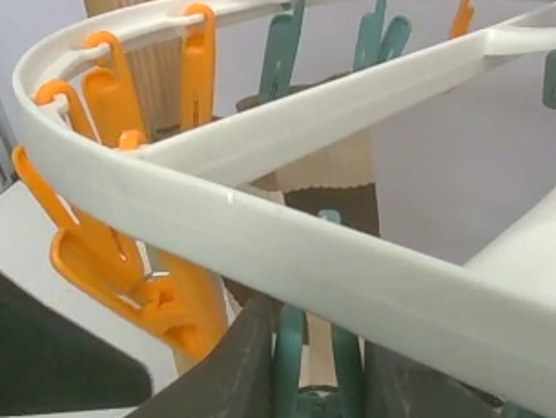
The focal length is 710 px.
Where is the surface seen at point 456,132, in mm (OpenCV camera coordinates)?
(153, -65, 596)

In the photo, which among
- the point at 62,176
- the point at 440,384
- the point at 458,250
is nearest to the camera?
the point at 440,384

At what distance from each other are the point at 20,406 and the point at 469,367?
11.8cm

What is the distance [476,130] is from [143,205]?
0.486m

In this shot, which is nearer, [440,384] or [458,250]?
[440,384]

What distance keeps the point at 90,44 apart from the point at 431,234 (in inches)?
19.24

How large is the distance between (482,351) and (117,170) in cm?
8.0

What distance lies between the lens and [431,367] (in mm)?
115

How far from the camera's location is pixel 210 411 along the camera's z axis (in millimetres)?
90

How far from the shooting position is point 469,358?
111 mm

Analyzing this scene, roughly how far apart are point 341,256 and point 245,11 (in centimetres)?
18.2

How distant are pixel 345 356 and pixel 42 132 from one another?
85 millimetres

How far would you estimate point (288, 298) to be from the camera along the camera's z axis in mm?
126

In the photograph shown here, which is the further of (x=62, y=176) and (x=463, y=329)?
(x=62, y=176)

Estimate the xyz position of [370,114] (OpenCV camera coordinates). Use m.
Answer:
(0.028, -0.028, 0.210)

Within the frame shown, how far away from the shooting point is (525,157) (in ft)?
1.884

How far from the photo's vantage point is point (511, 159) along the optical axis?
58.2cm

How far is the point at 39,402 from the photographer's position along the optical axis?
17.9 cm

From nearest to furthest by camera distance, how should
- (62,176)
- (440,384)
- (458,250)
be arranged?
(440,384) → (62,176) → (458,250)

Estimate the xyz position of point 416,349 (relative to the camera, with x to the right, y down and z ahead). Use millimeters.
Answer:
(23, 23, 115)

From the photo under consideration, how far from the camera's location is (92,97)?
0.731ft

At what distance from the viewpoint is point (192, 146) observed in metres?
0.168
